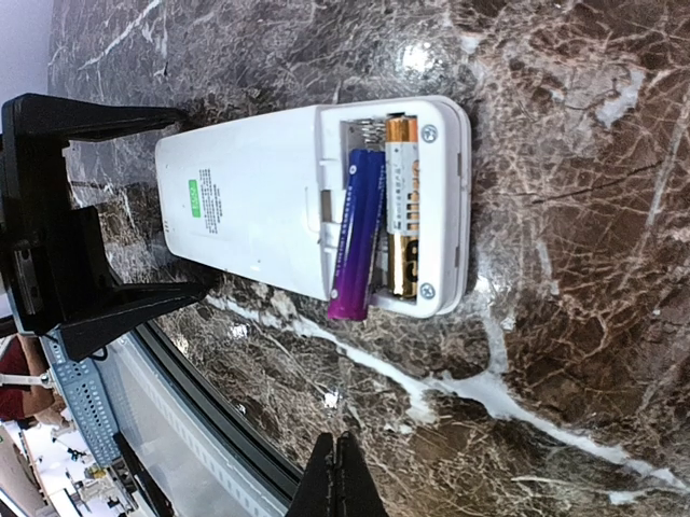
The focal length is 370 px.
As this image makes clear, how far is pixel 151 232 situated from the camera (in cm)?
21.7

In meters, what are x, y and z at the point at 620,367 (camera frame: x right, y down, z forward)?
(0.070, 0.027, 0.069)

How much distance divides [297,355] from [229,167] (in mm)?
80

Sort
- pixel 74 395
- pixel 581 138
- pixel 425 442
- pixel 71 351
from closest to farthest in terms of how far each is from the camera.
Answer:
pixel 581 138, pixel 425 442, pixel 71 351, pixel 74 395

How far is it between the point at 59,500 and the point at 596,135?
13.001 feet

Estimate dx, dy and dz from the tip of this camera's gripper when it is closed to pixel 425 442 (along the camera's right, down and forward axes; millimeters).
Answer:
(31, 12, 22)

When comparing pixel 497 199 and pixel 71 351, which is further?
pixel 71 351

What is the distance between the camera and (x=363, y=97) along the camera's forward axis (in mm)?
97

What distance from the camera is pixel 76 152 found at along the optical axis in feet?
1.08

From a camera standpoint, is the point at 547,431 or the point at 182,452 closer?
the point at 547,431

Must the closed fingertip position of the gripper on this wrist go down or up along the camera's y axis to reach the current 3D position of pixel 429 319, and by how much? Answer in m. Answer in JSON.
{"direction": "up", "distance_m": 0.035}

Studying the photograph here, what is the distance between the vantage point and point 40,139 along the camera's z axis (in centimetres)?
12.9

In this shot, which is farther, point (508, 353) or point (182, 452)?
point (182, 452)

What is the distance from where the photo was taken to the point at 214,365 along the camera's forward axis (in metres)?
0.21

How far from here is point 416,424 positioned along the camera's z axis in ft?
0.38

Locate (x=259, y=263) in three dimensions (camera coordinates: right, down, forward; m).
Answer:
(-0.025, 0.001, 0.118)

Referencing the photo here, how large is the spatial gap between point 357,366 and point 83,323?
12.6 centimetres

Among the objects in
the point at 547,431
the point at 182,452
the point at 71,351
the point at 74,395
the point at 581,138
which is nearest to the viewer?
the point at 581,138

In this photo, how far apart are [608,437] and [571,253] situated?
0.05 meters

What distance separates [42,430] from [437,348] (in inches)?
156.93

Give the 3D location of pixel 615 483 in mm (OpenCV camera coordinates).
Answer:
(82, 65, 72)

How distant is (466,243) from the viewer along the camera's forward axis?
8.6 cm

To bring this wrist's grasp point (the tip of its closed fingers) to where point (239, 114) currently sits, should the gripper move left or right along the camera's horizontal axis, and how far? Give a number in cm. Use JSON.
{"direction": "left", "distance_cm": 3.7}

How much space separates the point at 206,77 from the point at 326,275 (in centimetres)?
10.7

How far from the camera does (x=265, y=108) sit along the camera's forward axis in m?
0.12

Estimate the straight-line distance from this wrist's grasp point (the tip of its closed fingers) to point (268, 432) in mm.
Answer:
108

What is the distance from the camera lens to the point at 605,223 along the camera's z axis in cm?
6.6
